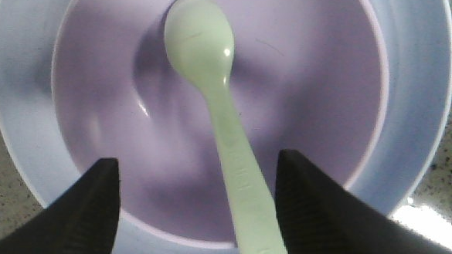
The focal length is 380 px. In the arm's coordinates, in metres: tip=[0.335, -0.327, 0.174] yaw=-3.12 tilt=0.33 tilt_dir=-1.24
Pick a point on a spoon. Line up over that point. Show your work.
Spoon: at (198, 35)
Where the gripper would land: (208, 130)
Error right in the picture ≈ -0.005 m
Error up in the picture ≈ 0.049 m
Picture right, in the arm's axes = (cos(yaw), sin(yaw)) = (cos(-3.12), sin(-3.12)) = (-1.000, -0.022)
Picture up, in the arm's axes = (-sin(yaw), cos(yaw)) = (0.022, -1.000)
Move = error right × picture right + error up × picture up = -0.005 × (-1.000, -0.022) + 0.049 × (0.022, -1.000) = (0.006, -0.049) m
Goal = tip + move = (0.335, -0.327) + (0.006, -0.049) = (0.341, -0.376) m
Length of the move = √(0.006² + (-0.049)²) = 0.049 m
Already lined up (within 0.02 m)? 0.049 ≥ 0.02, so no
